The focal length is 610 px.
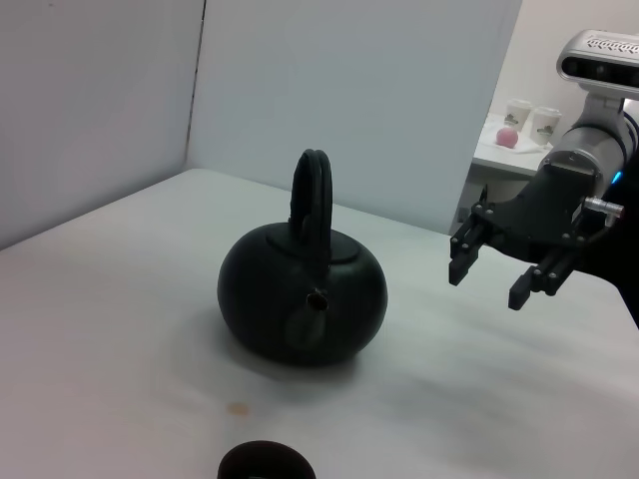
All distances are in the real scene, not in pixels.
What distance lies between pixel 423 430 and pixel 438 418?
0.87 inches

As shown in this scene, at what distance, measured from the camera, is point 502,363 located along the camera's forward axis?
0.53m

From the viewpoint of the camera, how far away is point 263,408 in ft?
1.32

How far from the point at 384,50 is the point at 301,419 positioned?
531 millimetres

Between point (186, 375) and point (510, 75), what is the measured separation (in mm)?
1726

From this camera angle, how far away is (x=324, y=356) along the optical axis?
42.3cm

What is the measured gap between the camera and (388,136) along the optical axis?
0.81 meters

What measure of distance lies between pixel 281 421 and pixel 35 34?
375 millimetres

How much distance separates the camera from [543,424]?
454 mm

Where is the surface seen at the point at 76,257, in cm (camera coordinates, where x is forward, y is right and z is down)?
(54.2, -20.9, 1.4)

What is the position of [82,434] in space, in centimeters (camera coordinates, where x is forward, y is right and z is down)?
(34.8, -13.0, 10.9)

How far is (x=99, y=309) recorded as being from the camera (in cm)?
47.1

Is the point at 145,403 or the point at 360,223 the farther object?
the point at 360,223

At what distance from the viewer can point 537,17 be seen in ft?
5.94

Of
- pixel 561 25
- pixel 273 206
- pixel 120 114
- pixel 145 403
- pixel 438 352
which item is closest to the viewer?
pixel 145 403

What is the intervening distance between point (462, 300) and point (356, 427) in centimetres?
26.4

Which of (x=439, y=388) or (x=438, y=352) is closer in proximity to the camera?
(x=439, y=388)

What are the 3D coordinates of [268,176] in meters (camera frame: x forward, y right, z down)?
(0.866, -0.064, -0.094)

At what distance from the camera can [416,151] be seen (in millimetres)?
812

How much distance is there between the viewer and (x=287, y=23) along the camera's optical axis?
31.19 inches

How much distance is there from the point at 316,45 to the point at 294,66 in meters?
0.04

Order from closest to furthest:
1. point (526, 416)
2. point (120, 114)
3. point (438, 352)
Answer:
1. point (526, 416)
2. point (438, 352)
3. point (120, 114)
